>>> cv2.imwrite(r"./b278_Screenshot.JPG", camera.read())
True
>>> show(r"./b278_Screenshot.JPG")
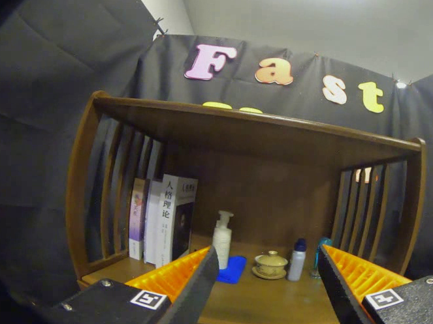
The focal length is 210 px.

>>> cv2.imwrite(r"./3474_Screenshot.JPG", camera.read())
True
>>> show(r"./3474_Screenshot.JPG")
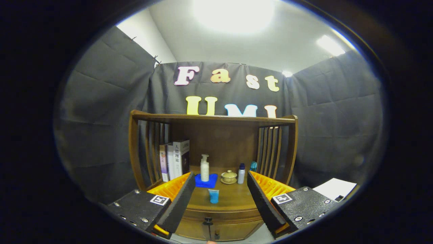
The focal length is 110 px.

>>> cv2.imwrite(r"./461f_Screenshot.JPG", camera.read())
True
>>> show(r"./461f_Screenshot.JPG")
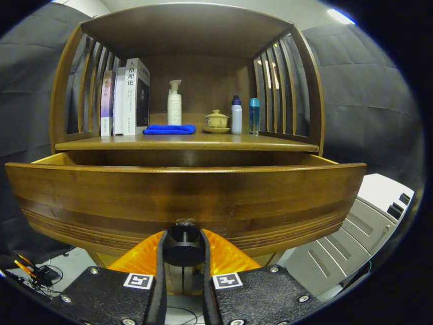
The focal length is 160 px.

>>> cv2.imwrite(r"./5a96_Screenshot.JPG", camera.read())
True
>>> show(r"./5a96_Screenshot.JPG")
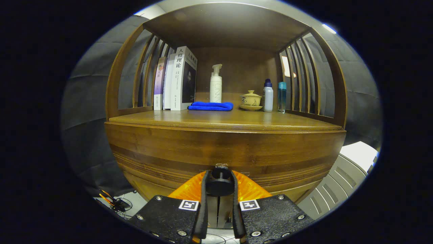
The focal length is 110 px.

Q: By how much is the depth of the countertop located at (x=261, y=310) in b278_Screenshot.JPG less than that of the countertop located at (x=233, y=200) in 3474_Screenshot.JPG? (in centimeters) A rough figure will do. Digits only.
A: 6
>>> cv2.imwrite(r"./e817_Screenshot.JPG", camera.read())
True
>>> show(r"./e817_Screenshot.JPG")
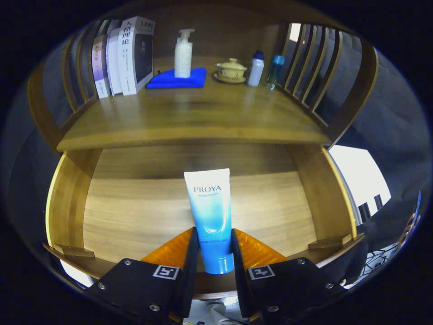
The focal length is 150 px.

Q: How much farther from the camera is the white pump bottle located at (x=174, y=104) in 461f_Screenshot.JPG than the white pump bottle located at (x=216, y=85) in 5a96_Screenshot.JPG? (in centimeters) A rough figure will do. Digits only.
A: 9
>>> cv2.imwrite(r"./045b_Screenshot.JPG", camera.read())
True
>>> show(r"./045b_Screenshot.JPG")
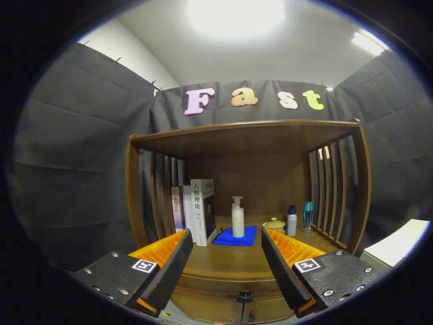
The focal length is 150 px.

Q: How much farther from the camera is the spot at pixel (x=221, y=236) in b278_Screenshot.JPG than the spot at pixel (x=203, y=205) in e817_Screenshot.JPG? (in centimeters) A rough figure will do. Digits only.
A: 37
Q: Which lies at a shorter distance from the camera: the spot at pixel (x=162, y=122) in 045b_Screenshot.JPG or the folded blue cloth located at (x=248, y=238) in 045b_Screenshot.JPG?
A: folded blue cloth located at (x=248, y=238) in 045b_Screenshot.JPG
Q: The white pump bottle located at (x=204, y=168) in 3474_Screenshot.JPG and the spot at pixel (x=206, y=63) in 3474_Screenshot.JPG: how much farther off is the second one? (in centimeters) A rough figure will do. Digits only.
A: 70
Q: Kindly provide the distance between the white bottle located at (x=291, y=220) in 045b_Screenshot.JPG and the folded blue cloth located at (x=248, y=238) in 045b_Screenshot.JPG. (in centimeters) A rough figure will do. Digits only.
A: 17
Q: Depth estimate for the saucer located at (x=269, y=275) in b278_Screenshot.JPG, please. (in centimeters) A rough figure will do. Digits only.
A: 44
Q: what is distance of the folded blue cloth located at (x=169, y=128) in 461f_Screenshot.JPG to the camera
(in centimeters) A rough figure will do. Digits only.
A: 44
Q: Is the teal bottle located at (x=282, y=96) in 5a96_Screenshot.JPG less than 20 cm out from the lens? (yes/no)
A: No.
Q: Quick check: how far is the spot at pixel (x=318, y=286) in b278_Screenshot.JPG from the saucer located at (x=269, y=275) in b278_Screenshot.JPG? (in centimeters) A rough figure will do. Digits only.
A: 13
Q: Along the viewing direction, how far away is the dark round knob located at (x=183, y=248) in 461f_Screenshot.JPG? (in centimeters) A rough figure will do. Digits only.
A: 11
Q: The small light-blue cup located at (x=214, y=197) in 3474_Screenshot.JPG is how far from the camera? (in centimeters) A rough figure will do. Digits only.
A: 34
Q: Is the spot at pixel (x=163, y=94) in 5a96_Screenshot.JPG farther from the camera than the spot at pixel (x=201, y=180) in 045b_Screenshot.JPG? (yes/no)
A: No.
